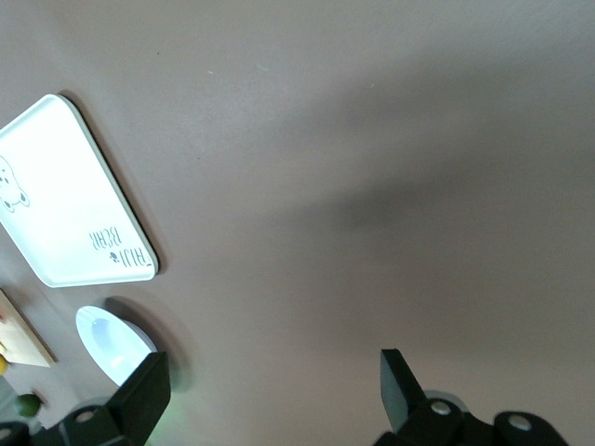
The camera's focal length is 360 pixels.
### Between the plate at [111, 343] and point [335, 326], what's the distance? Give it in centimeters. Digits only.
50.0

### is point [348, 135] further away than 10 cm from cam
yes

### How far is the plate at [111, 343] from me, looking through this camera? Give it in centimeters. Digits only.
67.9

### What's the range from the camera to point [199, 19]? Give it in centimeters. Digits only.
30.6

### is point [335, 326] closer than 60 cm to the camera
yes

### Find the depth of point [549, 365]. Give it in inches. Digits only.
11.8

